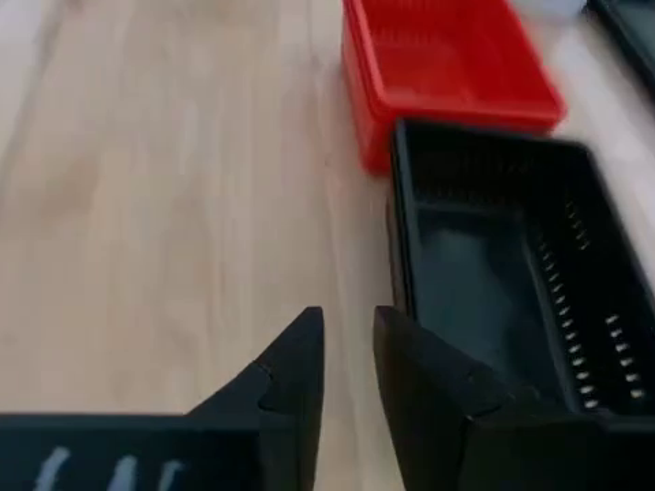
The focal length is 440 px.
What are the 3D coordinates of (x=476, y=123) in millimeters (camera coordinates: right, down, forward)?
(81, -66, 245)

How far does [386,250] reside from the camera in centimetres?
26.3

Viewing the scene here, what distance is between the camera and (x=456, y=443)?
0.06 m

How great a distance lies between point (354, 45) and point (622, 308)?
8.14 inches

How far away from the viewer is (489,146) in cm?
25.0

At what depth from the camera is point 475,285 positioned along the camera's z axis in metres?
0.26

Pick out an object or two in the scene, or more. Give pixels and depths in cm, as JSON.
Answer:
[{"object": "black basket", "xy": [508, 292], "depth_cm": 26.1}, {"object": "red basket", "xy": [446, 62], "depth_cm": 36.0}]

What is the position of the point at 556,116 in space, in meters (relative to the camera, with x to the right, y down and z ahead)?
(0.124, -0.070, 0.247)

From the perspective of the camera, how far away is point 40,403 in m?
0.18

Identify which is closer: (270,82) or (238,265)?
(238,265)

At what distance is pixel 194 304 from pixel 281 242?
60 millimetres

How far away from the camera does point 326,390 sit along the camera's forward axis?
212mm

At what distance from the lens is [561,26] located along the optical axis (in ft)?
1.45

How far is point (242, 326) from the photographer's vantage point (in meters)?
0.22

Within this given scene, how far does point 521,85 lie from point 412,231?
0.14 metres

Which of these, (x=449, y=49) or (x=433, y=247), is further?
(x=449, y=49)

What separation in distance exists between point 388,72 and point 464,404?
321 millimetres

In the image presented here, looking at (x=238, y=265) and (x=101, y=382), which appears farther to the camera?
(x=238, y=265)
